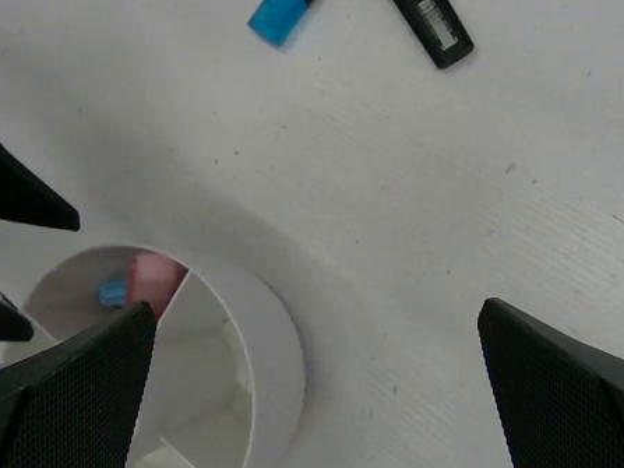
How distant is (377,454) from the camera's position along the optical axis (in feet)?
1.038

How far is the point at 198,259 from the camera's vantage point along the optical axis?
0.922ft

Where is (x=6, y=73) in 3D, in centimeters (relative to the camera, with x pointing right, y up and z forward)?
(-24.1, 12.7, 43.3)

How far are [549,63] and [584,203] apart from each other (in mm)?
81

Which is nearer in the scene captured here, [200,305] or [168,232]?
[200,305]

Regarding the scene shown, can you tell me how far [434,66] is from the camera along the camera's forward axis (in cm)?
32.5

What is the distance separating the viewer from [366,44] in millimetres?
340

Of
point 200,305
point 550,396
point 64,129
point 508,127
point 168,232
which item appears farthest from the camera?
point 64,129

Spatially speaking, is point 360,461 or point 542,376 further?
point 360,461

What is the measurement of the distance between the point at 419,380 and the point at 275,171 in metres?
0.155

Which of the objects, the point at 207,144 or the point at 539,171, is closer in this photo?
the point at 539,171

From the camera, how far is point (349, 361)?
0.327m

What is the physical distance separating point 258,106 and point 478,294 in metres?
0.181

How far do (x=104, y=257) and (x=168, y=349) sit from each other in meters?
0.061

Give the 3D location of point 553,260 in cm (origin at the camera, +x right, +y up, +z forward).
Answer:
(13.1, -1.4, 29.5)

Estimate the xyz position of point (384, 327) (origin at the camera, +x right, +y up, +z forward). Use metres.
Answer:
(0.043, -0.055, 0.322)

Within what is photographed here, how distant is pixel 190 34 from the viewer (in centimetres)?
38.2

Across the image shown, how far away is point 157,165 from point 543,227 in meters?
0.252

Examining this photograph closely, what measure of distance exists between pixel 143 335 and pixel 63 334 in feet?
0.578

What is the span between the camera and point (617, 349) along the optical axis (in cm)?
28.2

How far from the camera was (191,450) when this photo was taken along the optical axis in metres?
0.261

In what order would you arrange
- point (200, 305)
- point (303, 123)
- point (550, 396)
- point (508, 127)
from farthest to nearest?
point (303, 123)
point (508, 127)
point (200, 305)
point (550, 396)

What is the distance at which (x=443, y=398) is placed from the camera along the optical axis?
308mm
